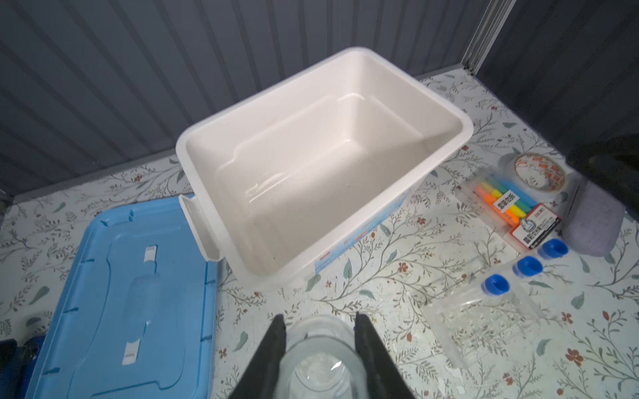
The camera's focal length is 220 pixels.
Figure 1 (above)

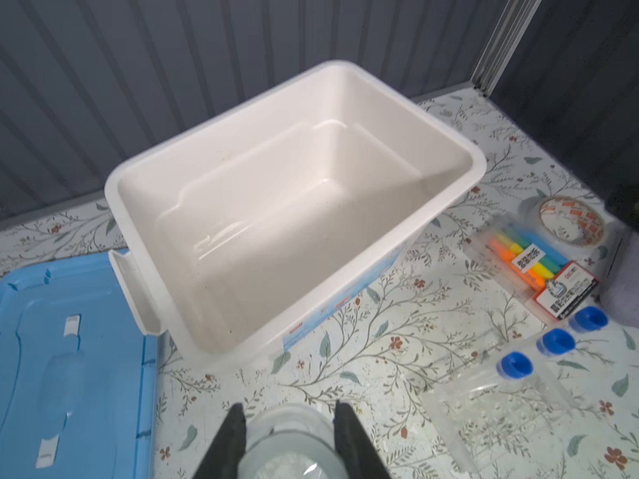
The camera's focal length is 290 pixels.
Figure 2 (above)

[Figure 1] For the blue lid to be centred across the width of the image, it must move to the right.
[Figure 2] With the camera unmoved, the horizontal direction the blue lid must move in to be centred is right.
